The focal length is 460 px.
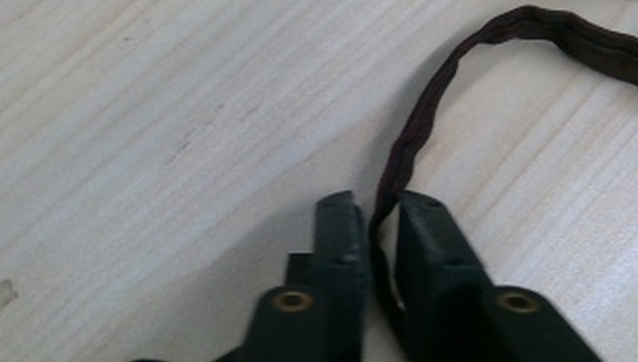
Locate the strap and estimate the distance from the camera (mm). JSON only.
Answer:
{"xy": [417, 128], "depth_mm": 114}

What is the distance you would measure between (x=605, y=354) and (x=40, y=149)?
0.151 metres

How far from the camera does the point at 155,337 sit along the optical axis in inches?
4.33

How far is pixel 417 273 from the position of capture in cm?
7.8

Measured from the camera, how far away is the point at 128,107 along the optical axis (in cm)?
12.1

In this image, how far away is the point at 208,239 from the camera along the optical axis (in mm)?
114

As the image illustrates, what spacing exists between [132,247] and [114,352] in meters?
0.025

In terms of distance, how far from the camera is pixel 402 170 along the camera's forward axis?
0.369 ft

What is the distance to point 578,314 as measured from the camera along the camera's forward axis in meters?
0.107

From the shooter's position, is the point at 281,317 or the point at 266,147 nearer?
the point at 281,317

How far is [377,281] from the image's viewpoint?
9.4 centimetres

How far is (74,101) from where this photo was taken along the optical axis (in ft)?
0.401

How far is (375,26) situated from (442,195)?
49mm

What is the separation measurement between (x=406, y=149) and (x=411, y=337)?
49 mm

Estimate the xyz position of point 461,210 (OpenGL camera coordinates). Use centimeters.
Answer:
(3.6, -0.7, -11.3)

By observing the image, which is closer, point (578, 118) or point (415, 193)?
point (415, 193)

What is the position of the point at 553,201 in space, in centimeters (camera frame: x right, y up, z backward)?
(6.0, -0.5, -11.2)
